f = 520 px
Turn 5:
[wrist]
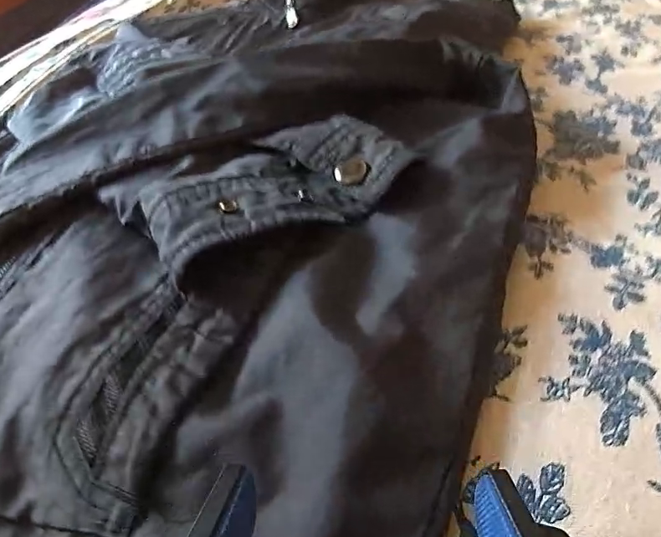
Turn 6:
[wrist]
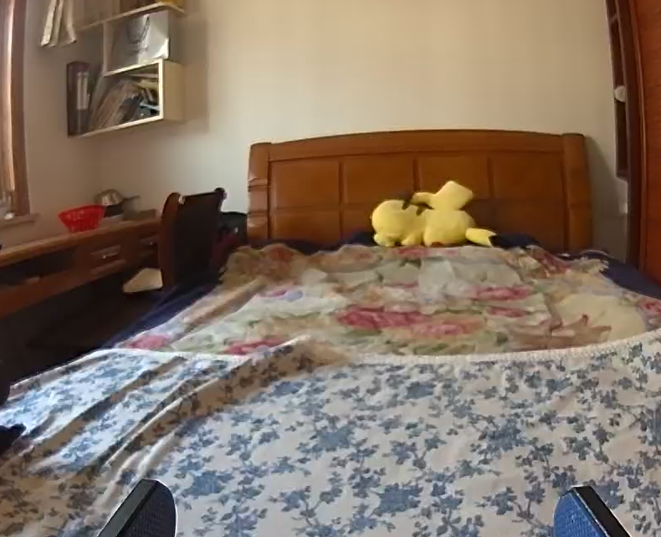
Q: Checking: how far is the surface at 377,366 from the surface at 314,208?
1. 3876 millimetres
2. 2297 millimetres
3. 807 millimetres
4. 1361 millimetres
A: 4.
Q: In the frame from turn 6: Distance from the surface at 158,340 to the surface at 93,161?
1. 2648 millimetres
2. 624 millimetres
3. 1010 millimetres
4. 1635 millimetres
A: 4.
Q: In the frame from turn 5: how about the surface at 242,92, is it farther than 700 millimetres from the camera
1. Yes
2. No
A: 2.
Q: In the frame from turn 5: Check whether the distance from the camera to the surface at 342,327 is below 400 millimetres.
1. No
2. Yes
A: 2.
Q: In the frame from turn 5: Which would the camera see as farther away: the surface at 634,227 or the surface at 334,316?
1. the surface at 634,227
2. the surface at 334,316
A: 1.
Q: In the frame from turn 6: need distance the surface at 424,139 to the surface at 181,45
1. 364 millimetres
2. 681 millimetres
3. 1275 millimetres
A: 3.
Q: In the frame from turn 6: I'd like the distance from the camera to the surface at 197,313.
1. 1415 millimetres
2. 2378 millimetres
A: 1.
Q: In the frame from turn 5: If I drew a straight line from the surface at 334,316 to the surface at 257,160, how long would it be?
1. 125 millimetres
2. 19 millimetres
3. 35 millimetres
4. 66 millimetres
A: 1.
